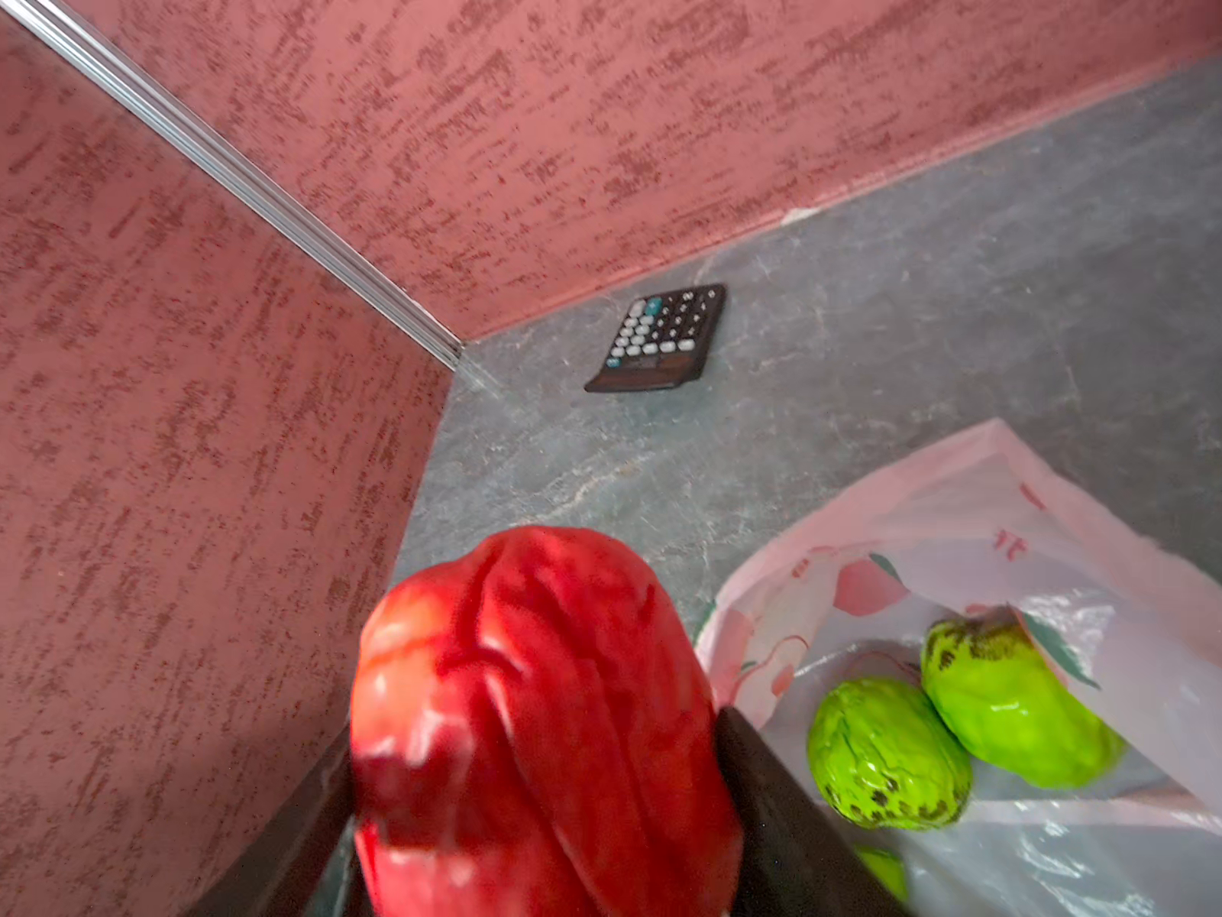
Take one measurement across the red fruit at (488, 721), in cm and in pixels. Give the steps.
Actual size ~ 5.3 cm
Edges: (350, 721), (714, 721)
Size in the image = 714 - 350 = 364 px
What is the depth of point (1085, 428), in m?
0.319
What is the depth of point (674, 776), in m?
0.069
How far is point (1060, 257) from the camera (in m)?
0.367
